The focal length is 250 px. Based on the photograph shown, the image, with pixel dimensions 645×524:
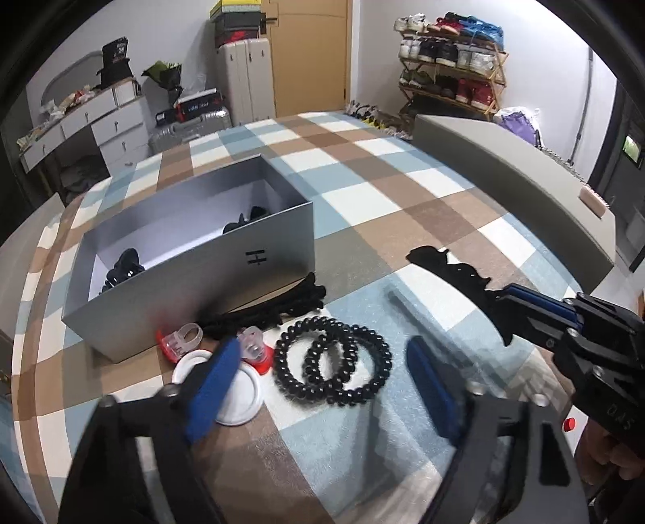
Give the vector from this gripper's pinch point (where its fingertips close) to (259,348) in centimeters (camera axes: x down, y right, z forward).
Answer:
(0.8, -3.7, 0.8)

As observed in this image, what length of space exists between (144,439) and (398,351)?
0.590 ft

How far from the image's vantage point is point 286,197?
0.172 meters

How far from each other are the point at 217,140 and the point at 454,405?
0.524 m

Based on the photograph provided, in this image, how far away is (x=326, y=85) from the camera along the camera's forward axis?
5.796 ft

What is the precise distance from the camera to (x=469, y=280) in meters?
0.123

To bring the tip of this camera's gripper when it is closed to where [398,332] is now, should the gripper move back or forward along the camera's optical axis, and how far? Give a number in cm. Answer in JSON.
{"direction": "forward", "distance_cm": 2.7}

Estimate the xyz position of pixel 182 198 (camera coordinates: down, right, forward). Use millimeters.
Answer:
(-68, -123, 186)

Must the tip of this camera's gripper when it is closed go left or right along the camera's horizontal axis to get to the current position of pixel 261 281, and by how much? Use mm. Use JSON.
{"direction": "left", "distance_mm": 41}

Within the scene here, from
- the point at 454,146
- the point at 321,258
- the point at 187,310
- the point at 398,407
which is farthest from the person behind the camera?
the point at 454,146

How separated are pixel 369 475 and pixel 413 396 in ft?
0.179

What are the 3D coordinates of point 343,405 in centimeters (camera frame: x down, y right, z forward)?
(7.4, 1.2, 12.8)

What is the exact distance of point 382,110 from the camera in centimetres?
177.0

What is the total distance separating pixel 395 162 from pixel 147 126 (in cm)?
154.8

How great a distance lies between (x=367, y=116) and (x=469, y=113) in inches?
33.39

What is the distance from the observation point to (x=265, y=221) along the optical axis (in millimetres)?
134

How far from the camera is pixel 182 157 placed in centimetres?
36.2

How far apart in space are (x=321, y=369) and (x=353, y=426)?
0.040m

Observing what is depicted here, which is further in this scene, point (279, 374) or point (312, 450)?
point (279, 374)

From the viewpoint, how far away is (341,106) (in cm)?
200.0

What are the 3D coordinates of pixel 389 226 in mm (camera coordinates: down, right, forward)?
(-47, 63, 226)

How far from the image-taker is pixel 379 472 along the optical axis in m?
0.101

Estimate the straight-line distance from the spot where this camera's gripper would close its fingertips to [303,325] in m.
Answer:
0.024

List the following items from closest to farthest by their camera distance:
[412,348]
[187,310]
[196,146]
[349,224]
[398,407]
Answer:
[412,348] → [398,407] → [187,310] → [349,224] → [196,146]

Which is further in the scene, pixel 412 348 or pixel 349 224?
pixel 349 224

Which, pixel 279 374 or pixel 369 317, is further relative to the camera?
pixel 369 317

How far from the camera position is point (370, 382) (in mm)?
131
